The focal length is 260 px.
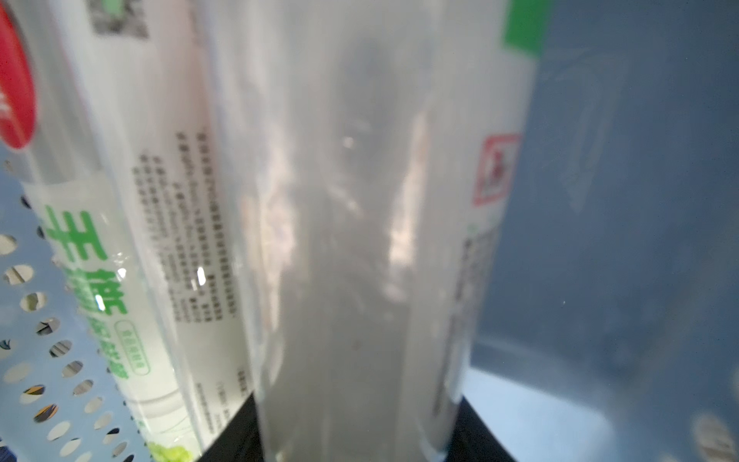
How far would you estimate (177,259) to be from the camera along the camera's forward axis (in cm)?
6.9

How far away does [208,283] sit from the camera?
73 mm

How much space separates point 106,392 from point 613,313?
0.855 ft

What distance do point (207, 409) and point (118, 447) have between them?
0.165 metres

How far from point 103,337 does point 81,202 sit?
0.165 ft

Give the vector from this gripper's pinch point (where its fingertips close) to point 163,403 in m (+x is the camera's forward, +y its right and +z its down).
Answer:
(0.015, -0.084, 0.019)

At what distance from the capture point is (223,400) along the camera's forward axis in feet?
0.284

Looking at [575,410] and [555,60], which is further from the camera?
[575,410]

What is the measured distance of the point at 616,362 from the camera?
0.077 metres

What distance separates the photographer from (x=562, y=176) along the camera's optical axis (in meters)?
0.066

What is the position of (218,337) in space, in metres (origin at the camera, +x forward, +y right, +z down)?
(0.079, -0.043, 0.031)

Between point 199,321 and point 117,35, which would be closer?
point 117,35

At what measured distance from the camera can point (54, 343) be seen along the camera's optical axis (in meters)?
0.143

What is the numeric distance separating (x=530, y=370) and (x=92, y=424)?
0.810 ft

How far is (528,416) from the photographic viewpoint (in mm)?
96

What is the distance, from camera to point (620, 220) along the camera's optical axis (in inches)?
2.50

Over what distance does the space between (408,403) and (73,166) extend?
0.111m

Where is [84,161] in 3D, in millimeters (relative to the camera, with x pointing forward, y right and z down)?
(77, -83, -18)

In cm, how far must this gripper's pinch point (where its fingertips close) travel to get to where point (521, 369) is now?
5.6

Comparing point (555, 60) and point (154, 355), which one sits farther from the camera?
point (154, 355)

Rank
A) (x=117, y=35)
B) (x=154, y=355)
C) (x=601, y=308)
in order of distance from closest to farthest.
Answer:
(x=117, y=35)
(x=601, y=308)
(x=154, y=355)

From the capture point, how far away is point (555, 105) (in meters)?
0.062

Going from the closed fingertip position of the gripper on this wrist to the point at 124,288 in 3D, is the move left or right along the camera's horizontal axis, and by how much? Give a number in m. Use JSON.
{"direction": "left", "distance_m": 0.084}

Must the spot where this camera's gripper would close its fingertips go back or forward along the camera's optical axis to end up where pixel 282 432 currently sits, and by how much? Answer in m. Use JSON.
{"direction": "back", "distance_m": 0.036}

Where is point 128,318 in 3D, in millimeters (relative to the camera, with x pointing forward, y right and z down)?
(95, -85, 31)

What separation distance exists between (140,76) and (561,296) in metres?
0.119

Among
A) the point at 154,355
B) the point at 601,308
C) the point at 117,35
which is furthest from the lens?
the point at 154,355
